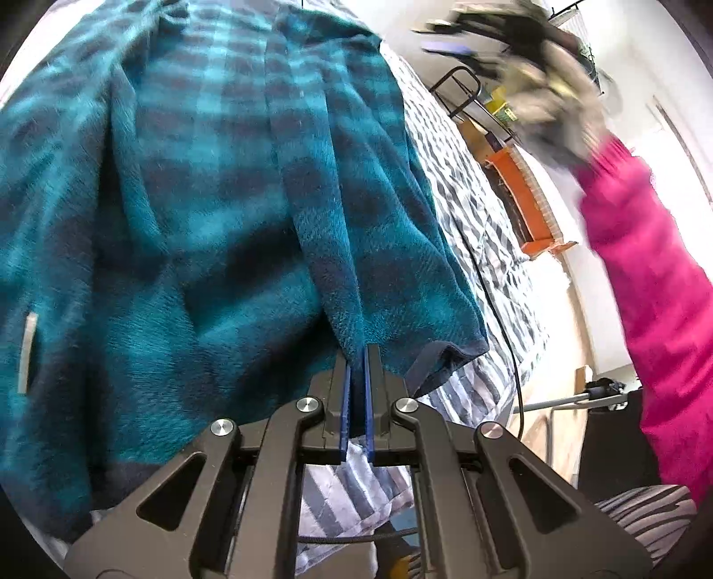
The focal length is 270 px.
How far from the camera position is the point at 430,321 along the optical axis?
0.158 m

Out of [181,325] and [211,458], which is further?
[181,325]

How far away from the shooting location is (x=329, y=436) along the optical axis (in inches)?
2.72

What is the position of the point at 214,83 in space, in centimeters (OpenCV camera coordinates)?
(-11.0, -15.5, 14.8)

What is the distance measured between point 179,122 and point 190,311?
12.0cm

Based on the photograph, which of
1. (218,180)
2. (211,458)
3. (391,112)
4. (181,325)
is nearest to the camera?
(211,458)

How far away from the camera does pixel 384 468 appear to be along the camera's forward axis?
0.132m

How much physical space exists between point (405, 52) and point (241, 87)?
6.322ft

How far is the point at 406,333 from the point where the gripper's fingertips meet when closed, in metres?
0.033

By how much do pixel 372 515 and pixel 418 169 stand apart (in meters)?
0.273

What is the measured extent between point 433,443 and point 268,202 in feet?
0.444

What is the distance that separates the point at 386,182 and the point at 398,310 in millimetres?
83

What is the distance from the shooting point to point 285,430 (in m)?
0.066

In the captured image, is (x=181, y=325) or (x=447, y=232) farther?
(x=447, y=232)

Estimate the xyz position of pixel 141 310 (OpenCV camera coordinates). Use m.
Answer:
(-0.086, 0.011, 0.084)

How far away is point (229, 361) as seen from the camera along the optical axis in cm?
10.0

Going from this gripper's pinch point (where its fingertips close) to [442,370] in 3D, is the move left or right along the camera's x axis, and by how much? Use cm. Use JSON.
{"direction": "right", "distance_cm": 5.5}

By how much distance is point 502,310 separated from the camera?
27.3cm

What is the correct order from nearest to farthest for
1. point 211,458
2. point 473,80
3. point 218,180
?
point 211,458 → point 218,180 → point 473,80

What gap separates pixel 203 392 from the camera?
9.1 centimetres

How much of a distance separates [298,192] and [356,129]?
83 mm

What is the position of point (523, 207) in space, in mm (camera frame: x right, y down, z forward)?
(1028, -467, 1424)

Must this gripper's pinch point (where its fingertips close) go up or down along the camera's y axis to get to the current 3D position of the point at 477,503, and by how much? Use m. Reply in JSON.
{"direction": "down", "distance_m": 0.021}

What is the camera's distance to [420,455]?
5.9cm

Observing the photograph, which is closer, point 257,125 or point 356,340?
point 356,340

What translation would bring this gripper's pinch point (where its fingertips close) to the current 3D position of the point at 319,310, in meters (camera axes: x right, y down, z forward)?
(-0.018, -0.022, 0.001)

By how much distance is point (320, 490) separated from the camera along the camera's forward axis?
108 millimetres
